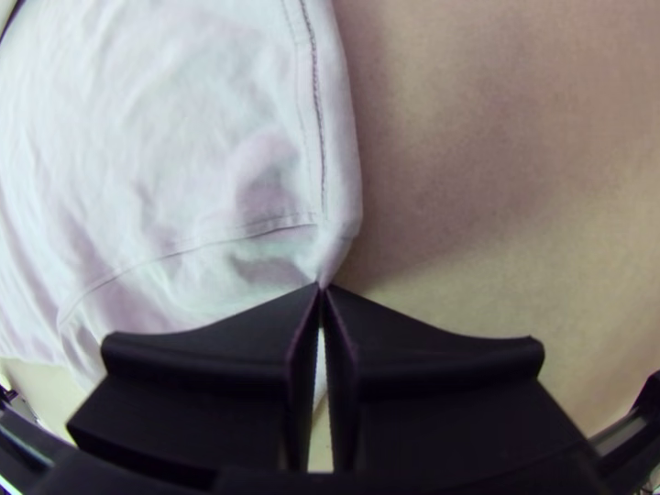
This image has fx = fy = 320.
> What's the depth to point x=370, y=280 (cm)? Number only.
11.4
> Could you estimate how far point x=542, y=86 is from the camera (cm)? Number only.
8.1
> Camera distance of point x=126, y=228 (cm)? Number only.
11.9
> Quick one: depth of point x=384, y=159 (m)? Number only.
0.099
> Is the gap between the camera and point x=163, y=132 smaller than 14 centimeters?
yes
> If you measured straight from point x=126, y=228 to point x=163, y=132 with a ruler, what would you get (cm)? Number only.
4.7
